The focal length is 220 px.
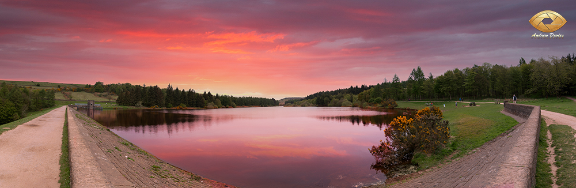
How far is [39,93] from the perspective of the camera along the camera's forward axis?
7431 centimetres

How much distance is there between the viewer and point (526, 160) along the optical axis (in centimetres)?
564

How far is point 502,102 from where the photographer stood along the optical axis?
4078 cm

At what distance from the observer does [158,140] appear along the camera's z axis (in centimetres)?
2094

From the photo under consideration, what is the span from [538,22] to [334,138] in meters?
20.8

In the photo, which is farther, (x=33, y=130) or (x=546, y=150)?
(x=33, y=130)

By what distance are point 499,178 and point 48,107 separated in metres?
108

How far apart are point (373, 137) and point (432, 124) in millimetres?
9771

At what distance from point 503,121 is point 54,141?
28.0 meters

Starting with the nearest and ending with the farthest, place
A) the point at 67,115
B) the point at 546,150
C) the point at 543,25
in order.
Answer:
the point at 546,150 < the point at 543,25 < the point at 67,115

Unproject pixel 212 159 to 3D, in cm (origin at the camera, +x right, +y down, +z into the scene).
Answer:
(-499, 434, 1475)

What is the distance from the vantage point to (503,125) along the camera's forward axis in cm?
1408

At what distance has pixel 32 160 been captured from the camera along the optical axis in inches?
348

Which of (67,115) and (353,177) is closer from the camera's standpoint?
(353,177)

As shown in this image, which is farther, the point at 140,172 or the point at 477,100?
the point at 477,100

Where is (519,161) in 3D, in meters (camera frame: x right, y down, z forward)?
(5.91, 1.72, 5.66)

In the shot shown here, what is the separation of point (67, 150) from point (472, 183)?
614 inches

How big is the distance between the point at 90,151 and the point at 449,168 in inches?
614

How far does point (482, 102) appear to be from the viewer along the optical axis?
47.4 metres

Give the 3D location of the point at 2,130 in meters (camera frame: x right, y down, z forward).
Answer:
(-18.31, 2.30, 14.22)

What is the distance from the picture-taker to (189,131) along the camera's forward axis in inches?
1058

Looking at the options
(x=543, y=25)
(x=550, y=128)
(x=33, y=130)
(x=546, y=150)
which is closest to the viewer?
(x=546, y=150)

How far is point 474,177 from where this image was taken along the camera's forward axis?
640 cm
